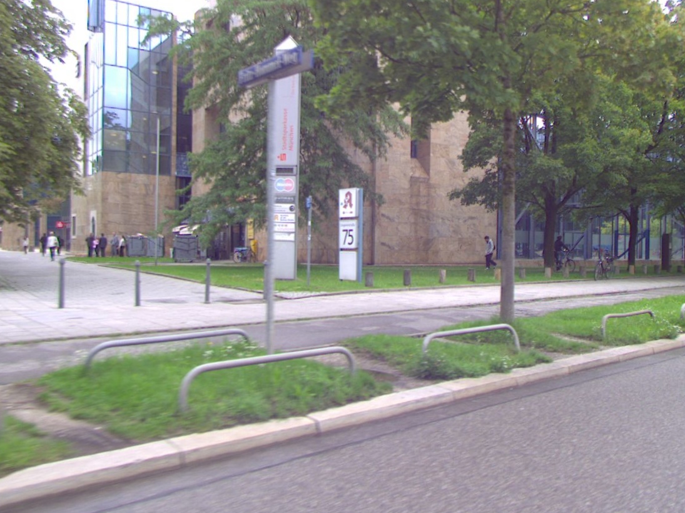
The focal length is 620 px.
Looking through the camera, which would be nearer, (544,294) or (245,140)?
(544,294)

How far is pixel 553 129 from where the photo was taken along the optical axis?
24.0 m

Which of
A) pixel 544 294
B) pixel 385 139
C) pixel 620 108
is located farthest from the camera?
pixel 385 139

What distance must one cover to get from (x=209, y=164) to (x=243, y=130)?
1909 mm

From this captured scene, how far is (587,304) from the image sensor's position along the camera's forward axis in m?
14.4

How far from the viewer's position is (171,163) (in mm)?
49169

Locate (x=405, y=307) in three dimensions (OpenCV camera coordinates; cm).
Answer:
(126, 99, 1246)

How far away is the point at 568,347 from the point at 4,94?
16023 mm

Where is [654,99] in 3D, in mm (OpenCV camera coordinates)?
(13956, -6784, 27346)

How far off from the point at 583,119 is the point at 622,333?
14984mm

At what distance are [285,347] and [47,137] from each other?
42.8 ft

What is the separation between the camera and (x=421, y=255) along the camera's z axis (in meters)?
35.8

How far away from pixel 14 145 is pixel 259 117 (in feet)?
37.0

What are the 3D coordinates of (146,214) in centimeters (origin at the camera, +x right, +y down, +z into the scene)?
(-1506, -317, 4815)

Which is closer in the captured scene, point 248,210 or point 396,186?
point 248,210

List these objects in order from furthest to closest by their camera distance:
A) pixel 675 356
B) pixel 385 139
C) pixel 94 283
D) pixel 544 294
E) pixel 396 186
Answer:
1. pixel 396 186
2. pixel 385 139
3. pixel 94 283
4. pixel 544 294
5. pixel 675 356

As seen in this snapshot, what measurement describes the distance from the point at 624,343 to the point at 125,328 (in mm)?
7314

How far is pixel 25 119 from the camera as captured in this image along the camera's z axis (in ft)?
56.0

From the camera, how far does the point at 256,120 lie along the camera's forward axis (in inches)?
990

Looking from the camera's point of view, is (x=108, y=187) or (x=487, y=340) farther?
(x=108, y=187)

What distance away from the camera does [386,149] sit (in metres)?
34.3

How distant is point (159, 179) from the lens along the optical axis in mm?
48647

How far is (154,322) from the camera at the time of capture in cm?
971
